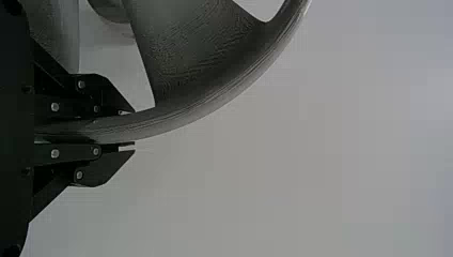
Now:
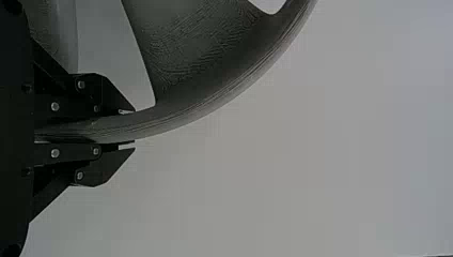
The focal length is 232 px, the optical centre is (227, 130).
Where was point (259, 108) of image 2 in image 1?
[230, 165]
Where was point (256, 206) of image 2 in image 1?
[221, 248]
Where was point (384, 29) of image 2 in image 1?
[332, 113]
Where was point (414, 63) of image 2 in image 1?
[356, 141]
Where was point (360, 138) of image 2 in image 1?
[313, 197]
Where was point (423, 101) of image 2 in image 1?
[365, 171]
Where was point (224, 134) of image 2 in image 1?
[200, 183]
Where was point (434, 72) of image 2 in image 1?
[373, 149]
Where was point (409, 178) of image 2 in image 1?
[356, 236]
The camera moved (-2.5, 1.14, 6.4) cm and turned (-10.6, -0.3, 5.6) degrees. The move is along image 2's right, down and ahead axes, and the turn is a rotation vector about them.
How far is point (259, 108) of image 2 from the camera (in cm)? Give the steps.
Same point in image 1: (230, 165)
Lens distortion: small
Corrected for the turn = (230, 165) rotated by (10.6, 0.3, -5.6) degrees = (232, 121)
Disparity in x = 232 - 259 = -27 px
Pixels from centre = 232 - 227 = 5 px
Depth = (focal length * move right - pixels from centre * move ahead) / disparity = (232 * (-2.5) - 5 * 6.4) / (-27) = (-580 - 32) / (-27) = -612 / (-27) = 22.7 cm
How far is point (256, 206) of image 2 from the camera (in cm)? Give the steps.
Same point in image 1: (221, 248)
Lens distortion: small
Corrected for the turn = (221, 248) rotated by (10.6, 0.3, -5.6) degrees = (231, 198)
Disparity in x = 231 - 256 = -25 px
Pixels from centre = 231 - 227 = 4 px
Depth = (focal length * move right - pixels from centre * move ahead) / disparity = (232 * (-2.5) - 4 * 6.4) / (-25) = (-580 - 25.6) / (-25) = -605.6 / (-25) = 24.2 cm
